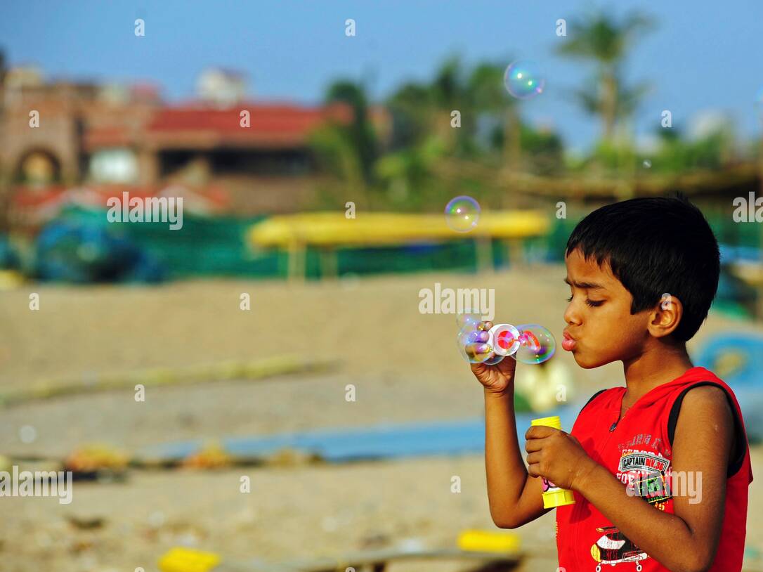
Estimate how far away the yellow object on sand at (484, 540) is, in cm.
434.0
